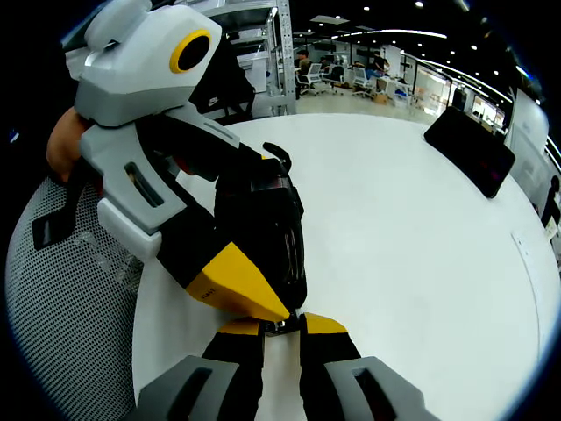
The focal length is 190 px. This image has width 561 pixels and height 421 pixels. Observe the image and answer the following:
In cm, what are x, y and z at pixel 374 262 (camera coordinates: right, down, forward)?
(7.6, 3.4, 14.0)

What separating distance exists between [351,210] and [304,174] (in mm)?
75

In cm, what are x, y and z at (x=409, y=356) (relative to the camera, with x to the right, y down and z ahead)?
(9.4, 10.0, 8.7)

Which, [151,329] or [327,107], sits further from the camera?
[327,107]

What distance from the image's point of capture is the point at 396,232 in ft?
0.509

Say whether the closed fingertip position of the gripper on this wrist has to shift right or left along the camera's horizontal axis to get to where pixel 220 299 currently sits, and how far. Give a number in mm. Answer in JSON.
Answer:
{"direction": "left", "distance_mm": 32}

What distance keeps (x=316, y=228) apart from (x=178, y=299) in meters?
0.141

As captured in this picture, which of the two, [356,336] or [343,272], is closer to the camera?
[356,336]

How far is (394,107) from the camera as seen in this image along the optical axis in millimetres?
2650

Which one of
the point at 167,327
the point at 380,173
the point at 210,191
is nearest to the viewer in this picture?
the point at 167,327

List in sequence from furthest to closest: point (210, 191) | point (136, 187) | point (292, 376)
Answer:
point (210, 191)
point (292, 376)
point (136, 187)

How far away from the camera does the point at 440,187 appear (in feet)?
0.621

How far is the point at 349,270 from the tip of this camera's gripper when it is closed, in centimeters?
5.6

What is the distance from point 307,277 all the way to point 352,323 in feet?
0.166

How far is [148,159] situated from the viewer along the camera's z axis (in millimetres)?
72

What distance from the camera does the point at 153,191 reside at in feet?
0.220

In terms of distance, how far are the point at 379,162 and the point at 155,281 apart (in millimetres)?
307

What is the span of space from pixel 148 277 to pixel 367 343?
0.206 meters

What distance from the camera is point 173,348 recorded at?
0.106 metres

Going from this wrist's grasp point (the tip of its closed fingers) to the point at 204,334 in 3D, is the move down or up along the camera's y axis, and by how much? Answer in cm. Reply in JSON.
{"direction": "down", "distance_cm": 2.5}

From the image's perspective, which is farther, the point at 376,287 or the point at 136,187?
the point at 376,287

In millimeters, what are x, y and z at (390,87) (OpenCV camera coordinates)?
(2329, -2947, 2741)

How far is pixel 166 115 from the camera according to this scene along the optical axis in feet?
0.311

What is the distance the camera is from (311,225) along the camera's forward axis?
0.558ft

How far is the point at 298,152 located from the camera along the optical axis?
10.46 inches

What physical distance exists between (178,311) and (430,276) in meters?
0.223

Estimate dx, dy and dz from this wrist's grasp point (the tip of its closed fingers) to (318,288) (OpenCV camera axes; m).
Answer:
(0.023, -0.011, 0.008)
